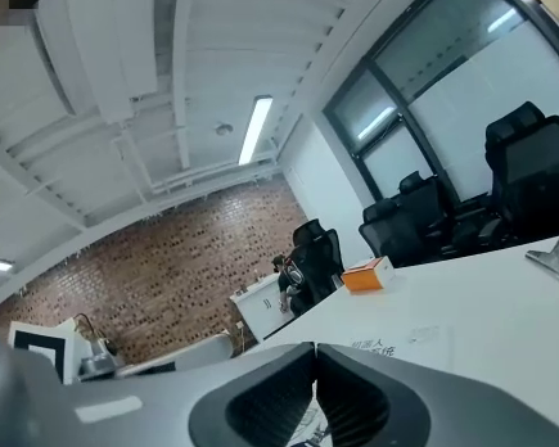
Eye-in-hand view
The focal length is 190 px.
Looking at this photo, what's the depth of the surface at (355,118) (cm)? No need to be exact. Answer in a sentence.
The surface at (355,118) is at a depth of 231 cm.
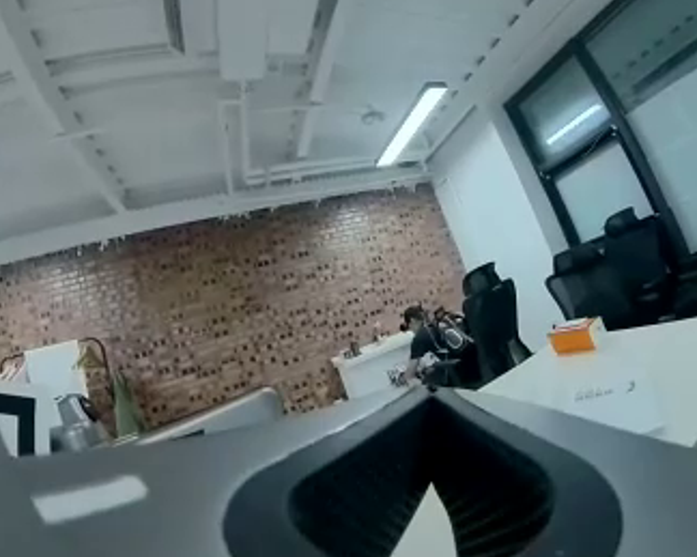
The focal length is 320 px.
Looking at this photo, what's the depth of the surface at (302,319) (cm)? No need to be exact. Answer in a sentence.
The surface at (302,319) is at a depth of 318 cm.
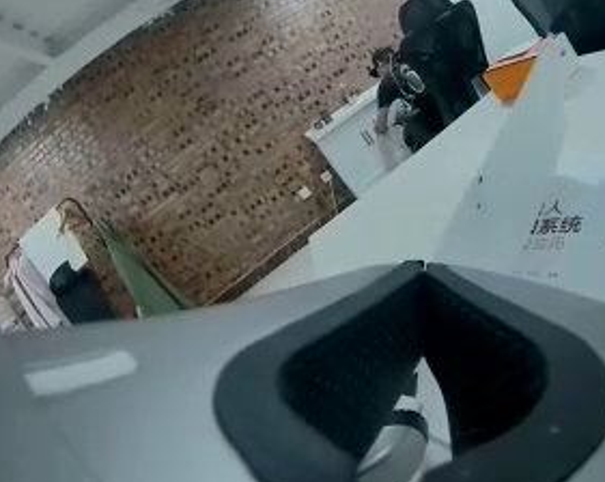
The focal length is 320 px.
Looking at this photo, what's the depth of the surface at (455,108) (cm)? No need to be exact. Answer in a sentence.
The surface at (455,108) is at a depth of 131 cm.
